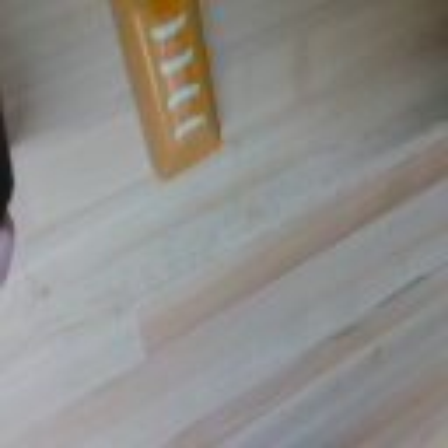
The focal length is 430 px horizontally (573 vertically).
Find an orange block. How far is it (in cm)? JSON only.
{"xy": [162, 47], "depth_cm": 25.2}
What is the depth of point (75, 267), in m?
0.30
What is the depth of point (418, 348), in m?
0.50
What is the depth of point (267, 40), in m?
0.31
